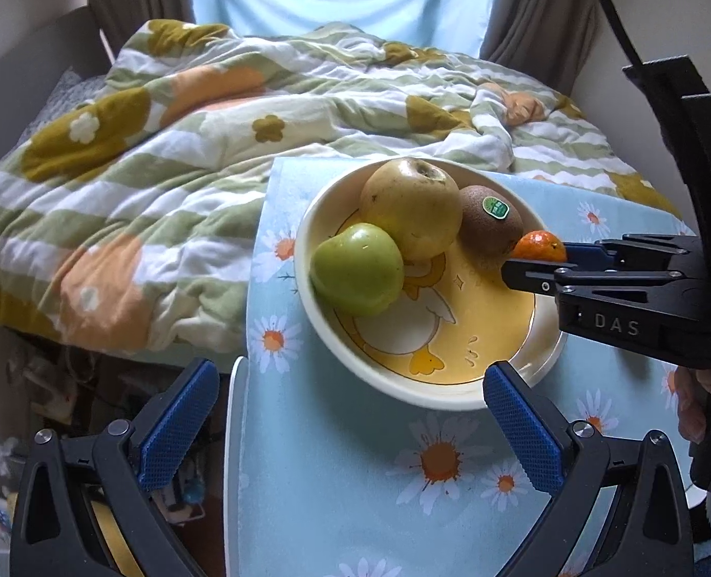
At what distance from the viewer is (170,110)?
1.711 ft

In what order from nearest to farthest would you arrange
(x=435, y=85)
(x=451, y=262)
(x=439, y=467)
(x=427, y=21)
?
1. (x=439, y=467)
2. (x=451, y=262)
3. (x=435, y=85)
4. (x=427, y=21)

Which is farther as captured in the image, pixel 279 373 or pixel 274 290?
pixel 274 290

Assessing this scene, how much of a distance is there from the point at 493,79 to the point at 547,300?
40.96 inches

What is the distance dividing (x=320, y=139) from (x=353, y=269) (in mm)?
506

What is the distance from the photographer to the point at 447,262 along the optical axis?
0.758 feet

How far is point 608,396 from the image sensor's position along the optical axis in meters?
0.190

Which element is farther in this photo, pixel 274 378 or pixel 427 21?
pixel 427 21

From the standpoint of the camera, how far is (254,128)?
1.769ft

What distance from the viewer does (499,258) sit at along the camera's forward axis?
235 millimetres

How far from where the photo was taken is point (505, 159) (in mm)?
530

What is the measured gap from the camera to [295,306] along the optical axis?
212mm

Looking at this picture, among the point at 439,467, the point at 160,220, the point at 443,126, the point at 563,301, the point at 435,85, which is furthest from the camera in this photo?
the point at 435,85

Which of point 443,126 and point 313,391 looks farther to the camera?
point 443,126

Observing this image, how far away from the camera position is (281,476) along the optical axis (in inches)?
6.19

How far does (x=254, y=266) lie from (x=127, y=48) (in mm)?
927

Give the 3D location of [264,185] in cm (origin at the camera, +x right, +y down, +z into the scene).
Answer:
(-15.9, -17.7, 51.1)

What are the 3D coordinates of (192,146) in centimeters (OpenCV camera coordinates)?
(-31.5, -27.1, 50.7)

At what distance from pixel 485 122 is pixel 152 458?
74.1 centimetres

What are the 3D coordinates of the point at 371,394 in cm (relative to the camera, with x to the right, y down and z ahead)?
(1.0, 6.5, 18.8)

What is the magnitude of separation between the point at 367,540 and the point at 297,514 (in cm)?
4.4

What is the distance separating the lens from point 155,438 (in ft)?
0.217

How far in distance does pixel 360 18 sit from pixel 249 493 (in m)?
1.531
